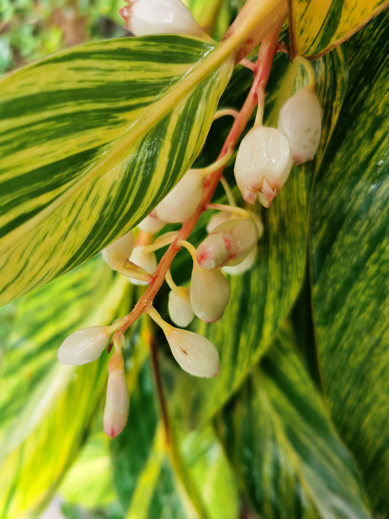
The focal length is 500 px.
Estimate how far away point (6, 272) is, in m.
0.15
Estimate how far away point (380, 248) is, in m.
0.22
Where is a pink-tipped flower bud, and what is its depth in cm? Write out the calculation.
Location: (116, 397)
Opposite edges: (113, 437), (117, 352)
Apparent span = √((117 − 113)² + (437 − 352)²) = 85 px
Real span ≈ 2.9 cm
Distance from the camera = focal length × real span / apparent span = 500 × 2.9 / 85 = 17.1 cm
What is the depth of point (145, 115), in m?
0.16
